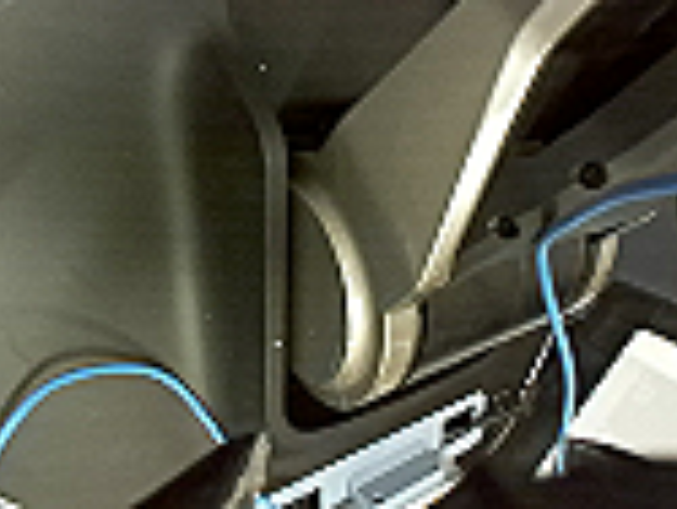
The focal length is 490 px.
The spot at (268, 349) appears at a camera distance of twenty-four centimetres.
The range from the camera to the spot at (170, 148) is twenty-one centimetres.
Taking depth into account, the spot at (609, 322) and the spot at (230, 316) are ninety-six centimetres apart.
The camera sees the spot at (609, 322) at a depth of ninety-eight centimetres.
